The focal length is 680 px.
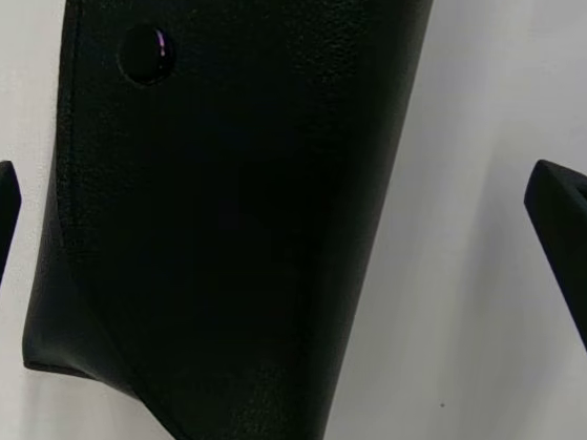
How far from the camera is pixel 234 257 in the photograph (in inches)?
4.82

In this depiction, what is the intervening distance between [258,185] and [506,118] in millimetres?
72

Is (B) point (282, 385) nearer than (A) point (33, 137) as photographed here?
Yes

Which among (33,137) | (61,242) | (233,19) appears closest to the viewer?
(233,19)

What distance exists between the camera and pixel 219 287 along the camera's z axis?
0.125m

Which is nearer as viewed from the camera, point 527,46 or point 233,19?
point 233,19

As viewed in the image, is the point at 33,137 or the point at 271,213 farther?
the point at 33,137

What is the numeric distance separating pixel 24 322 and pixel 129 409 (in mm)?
35

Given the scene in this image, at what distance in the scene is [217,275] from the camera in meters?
0.124

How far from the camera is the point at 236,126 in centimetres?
11.5

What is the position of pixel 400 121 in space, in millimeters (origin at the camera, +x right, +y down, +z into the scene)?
(19, -18, 124)

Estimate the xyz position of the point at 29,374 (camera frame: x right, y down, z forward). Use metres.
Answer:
(-0.068, 0.040, 0.169)

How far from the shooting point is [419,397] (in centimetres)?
18.1

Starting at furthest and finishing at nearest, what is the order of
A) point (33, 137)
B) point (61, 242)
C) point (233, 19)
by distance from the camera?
point (33, 137), point (61, 242), point (233, 19)

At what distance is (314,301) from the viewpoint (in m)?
0.124

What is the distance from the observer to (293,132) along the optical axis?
114 millimetres

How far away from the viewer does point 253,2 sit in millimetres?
108

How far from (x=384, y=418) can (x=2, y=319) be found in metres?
0.102

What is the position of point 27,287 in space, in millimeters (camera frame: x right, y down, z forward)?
(-66, 17, 162)

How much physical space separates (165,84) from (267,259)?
0.036 meters

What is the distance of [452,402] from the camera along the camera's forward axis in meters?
0.182

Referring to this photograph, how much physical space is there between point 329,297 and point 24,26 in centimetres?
8.9

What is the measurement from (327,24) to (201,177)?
3.4 cm
